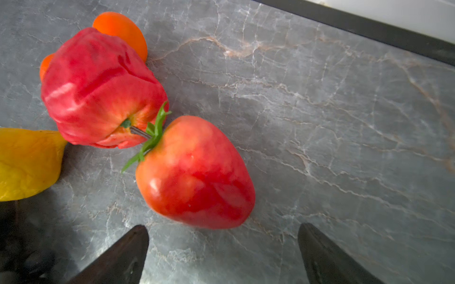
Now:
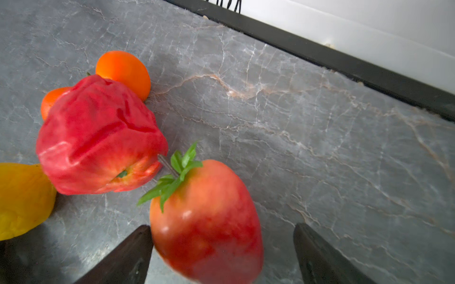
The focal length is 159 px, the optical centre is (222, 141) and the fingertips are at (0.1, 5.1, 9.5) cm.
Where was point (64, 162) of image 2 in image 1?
[70, 102]
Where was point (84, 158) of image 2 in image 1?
[90, 99]
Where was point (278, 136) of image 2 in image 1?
[275, 89]
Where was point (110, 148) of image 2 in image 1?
[114, 90]
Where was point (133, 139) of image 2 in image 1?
[135, 84]
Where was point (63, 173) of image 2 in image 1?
[70, 113]
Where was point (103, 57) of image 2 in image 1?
[98, 18]
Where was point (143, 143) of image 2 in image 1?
[144, 90]
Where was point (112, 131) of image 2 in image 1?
[114, 76]
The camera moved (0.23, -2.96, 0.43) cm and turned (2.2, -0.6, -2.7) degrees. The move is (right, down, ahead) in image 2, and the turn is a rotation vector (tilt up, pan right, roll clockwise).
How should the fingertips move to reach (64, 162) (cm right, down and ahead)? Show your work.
Same point in image 1: (70, 102)
Lens distortion: small
With the camera's turn undone = (70, 102) rotated by (-2.2, 0.6, 2.7) degrees = (76, 102)
Shift in y = 102 - 162 = -60 px
Pixels from centre = 102 - 141 = -39 px
Depth = (focal length * move down - pixels from centre * move ahead) / shift = (159 * (-2.96) - (-39) * 0.43) / (-60) = (-470.64 - (-16.77)) / (-60) = -453.87 / (-60) = 7.6 cm
Right of the camera = (x - centre x) * depth / focal length = (64 - 222) * 7.6 / 159 = -7.6 cm
Down from the camera = (y - centre y) * depth / focal length = (162 - 141) * 7.6 / 159 = 1.0 cm
From the fingertips = (right, down, depth) - fingertips = (-7.6, 1.0, 7.6) - (0.1, 5.1, 9.5) = (-7.7, -4.1, -1.9) cm
Between the fingers? no
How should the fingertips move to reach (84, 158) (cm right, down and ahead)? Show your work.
Same point in image 1: (90, 99)
Lens distortion: small
With the camera's turn undone = (90, 99) rotated by (-2.2, 0.6, 2.7) degrees = (96, 100)
Shift in y = 100 - 158 = -58 px
Pixels from centre = 100 - 141 = -41 px
Depth = (focal length * move down - pixels from centre * move ahead) / shift = (159 * (-2.96) - (-41) * 0.43) / (-58) = (-470.64 - (-17.63)) / (-58) = -453.01 / (-58) = 7.8 cm
Right of the camera = (x - centre x) * depth / focal length = (84 - 222) * 7.8 / 159 = -6.8 cm
Down from the camera = (y - centre y) * depth / focal length = (158 - 141) * 7.8 / 159 = 0.8 cm
From the fingertips = (right, down, depth) - fingertips = (-6.8, 0.8, 7.8) - (0.1, 5.1, 9.5) = (-6.9, -4.3, -1.7) cm
Between the fingers? no
